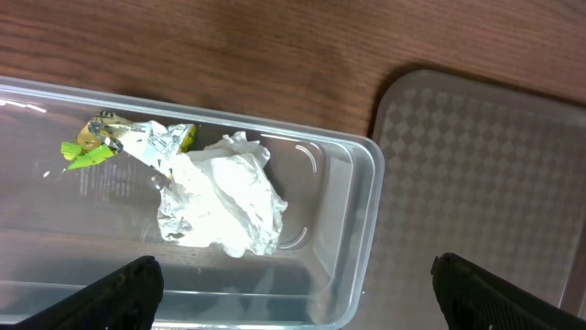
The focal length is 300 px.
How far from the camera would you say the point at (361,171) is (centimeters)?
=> ~19.9cm
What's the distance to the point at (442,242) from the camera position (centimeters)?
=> ~31.6cm
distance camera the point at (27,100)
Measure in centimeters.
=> ~23.5cm
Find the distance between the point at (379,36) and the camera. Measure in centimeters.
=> ~27.8cm
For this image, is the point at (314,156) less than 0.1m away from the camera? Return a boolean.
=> False
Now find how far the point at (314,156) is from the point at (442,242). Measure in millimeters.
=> ~170mm
